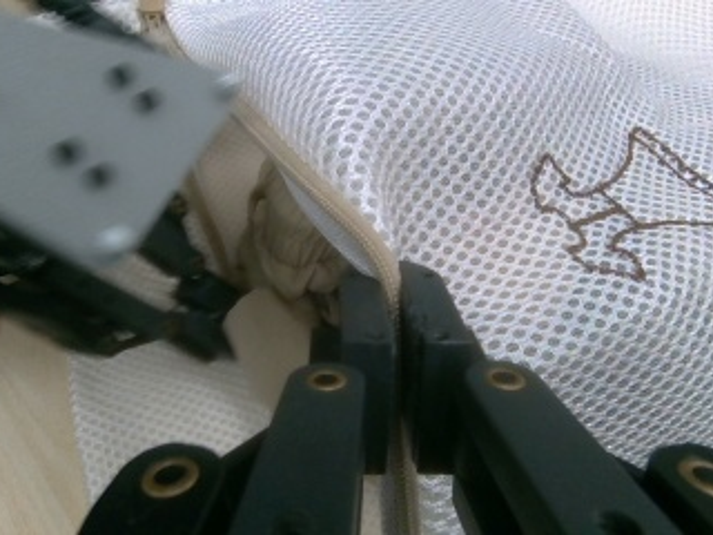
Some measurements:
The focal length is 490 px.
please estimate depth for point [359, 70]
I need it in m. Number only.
0.13
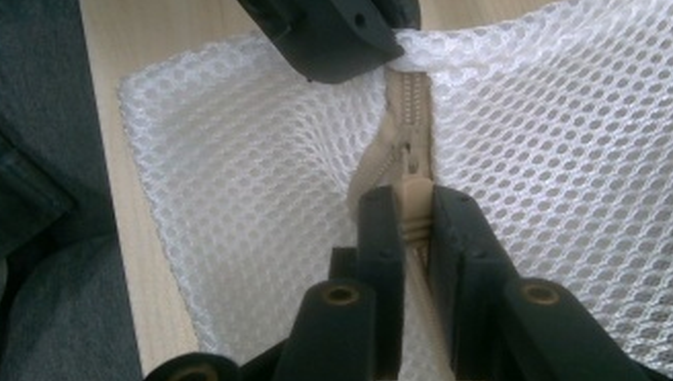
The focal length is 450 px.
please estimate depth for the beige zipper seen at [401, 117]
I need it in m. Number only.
0.10
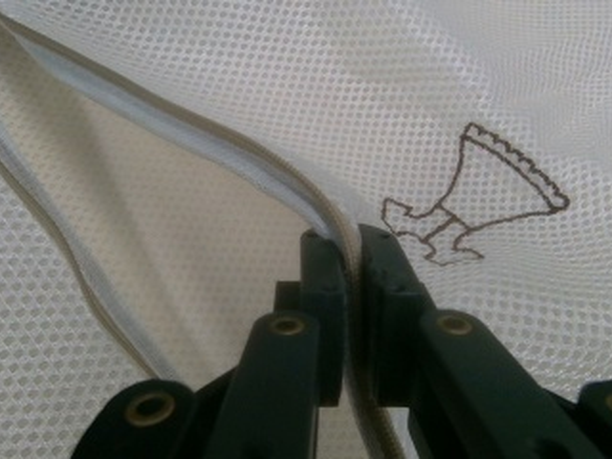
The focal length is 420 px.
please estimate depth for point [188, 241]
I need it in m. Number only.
0.17
